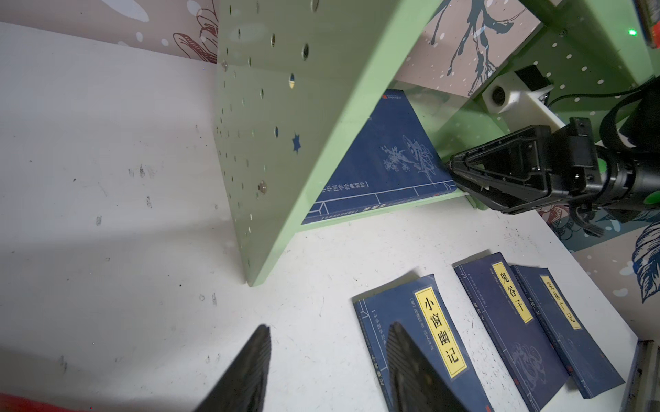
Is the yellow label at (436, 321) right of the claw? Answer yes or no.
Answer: yes
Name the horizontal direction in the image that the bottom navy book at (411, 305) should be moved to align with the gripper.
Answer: left
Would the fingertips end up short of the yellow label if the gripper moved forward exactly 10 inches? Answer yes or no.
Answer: no
